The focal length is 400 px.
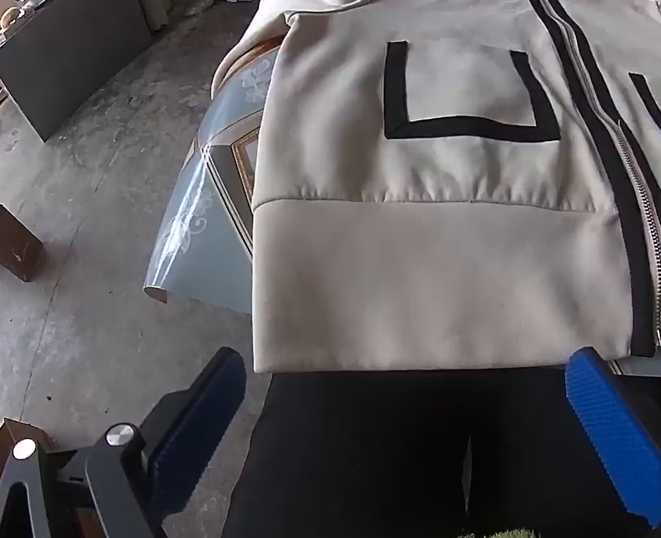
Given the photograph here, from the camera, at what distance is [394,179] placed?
0.698 ft

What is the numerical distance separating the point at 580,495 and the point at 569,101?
0.275 meters

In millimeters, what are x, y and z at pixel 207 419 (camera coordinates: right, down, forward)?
(-31, 36, 89)

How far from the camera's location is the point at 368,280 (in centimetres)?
19.5

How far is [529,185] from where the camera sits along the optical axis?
0.199 m

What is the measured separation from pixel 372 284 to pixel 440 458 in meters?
0.117

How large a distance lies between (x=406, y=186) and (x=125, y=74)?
53.47 inches

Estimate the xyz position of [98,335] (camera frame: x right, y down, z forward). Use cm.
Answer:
(-49.6, 14.4, 72.6)

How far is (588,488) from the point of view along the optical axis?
0.564ft

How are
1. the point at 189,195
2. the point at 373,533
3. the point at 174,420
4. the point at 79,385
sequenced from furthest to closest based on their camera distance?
1. the point at 79,385
2. the point at 189,195
3. the point at 373,533
4. the point at 174,420

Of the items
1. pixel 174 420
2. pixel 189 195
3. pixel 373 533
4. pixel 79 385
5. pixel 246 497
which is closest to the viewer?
pixel 174 420

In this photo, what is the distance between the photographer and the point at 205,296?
0.710 feet

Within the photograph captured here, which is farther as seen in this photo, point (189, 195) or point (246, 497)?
point (189, 195)

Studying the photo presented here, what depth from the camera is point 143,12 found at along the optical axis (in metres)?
1.118

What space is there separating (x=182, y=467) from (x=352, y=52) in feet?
0.964

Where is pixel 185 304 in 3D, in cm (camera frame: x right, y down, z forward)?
(-28.3, 7.1, 73.5)

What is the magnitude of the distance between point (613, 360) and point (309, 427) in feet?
0.567

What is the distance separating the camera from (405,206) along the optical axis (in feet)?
0.673

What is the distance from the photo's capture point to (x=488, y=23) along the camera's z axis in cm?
29.1

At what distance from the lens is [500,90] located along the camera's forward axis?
9.38 inches

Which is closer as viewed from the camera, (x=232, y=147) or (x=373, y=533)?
(x=373, y=533)

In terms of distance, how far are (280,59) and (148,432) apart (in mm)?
277

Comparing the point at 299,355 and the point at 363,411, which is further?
the point at 363,411
